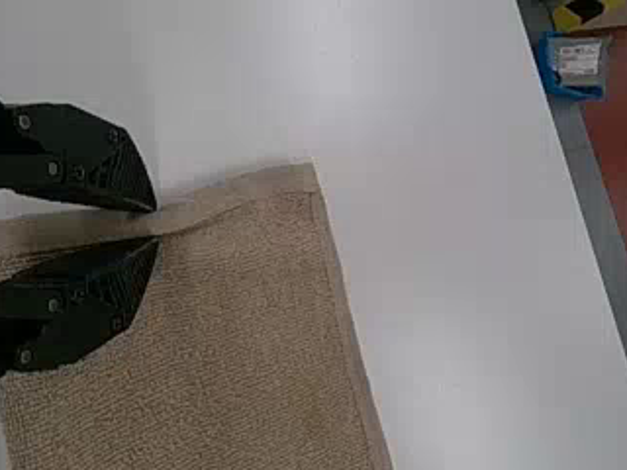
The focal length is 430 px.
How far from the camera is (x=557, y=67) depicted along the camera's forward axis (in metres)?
1.64

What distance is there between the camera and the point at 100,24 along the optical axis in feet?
0.66

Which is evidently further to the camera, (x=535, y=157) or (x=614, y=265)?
(x=614, y=265)

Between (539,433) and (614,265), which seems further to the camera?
(614,265)

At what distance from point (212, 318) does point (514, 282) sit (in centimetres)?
21.6

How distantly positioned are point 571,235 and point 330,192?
0.22m

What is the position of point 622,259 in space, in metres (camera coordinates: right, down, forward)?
(1.275, 0.101, 1.793)

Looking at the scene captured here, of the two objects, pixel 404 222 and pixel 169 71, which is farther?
pixel 404 222

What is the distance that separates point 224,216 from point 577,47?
1.90m

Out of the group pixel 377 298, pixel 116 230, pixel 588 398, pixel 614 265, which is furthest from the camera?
pixel 614 265

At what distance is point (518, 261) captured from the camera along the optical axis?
12.36 inches

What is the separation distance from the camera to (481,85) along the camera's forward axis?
321mm

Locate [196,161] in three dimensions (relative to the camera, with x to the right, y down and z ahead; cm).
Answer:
(-6.1, -3.8, 21.8)

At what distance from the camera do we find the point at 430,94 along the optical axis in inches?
11.65

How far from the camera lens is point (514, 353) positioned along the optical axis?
0.30m

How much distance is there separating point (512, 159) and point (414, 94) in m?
0.10

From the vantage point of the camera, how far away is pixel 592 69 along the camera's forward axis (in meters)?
1.65

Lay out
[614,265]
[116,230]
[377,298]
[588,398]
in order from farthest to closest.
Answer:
[614,265], [588,398], [377,298], [116,230]

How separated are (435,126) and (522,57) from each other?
121 mm

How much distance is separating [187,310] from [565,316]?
281 millimetres

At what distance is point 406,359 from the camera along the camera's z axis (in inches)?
10.22

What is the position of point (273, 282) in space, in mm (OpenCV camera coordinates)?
(-22, 27, 235)

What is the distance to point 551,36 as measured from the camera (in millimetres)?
1672
